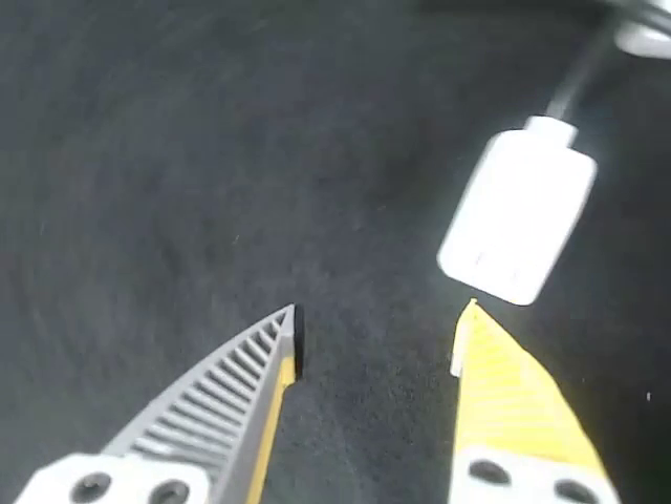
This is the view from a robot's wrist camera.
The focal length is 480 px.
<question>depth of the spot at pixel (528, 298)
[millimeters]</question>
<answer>147</answer>
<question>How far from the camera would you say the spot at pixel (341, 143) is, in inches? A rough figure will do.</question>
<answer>7</answer>
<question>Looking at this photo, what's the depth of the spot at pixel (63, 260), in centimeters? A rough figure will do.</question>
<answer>18</answer>
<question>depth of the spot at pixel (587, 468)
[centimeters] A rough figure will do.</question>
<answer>7</answer>
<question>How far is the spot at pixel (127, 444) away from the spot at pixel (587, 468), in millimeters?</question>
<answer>74</answer>
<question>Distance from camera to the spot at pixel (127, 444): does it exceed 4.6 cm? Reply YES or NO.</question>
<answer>YES</answer>
